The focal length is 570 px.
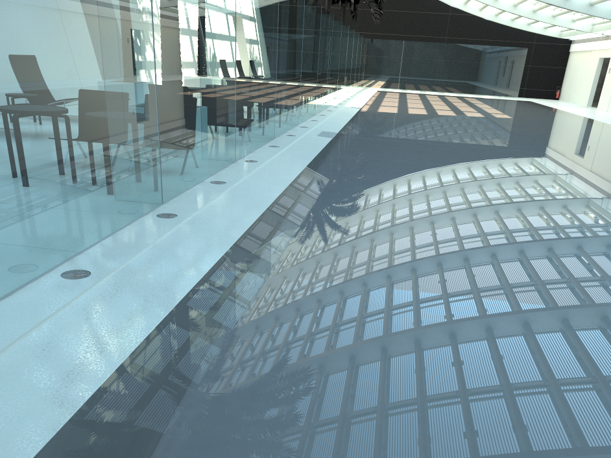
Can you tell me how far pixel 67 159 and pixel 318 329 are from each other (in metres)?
2.19

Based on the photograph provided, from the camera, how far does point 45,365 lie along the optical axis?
2.75 metres

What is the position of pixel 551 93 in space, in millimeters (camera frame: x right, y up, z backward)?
(14877, 8034, -36595)

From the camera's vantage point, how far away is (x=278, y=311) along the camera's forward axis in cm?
361

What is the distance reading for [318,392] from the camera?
2.69 metres

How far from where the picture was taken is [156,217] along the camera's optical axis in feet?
17.9

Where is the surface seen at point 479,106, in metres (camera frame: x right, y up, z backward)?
(7.54, 5.18, -26.12)

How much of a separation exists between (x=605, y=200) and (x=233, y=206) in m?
5.05

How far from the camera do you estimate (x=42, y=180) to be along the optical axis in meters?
3.84

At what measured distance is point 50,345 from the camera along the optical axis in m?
2.95

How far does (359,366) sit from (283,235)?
246 centimetres

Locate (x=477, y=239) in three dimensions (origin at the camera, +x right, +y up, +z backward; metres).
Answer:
(1.66, -0.11, -5.54)

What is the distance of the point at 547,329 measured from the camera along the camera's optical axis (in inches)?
141

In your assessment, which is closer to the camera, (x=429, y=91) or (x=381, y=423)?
(x=381, y=423)

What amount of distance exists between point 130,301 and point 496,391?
7.44 ft

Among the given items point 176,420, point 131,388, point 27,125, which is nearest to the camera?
point 176,420

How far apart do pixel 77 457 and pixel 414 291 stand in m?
2.65

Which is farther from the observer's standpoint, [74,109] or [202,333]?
[74,109]

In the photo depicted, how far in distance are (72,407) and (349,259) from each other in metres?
2.75

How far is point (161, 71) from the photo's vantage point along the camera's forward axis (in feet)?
18.9

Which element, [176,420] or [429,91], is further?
[429,91]

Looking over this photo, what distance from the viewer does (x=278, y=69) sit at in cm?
1121

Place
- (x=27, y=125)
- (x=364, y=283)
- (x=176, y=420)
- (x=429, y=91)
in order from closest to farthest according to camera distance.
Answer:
(x=176, y=420), (x=27, y=125), (x=364, y=283), (x=429, y=91)
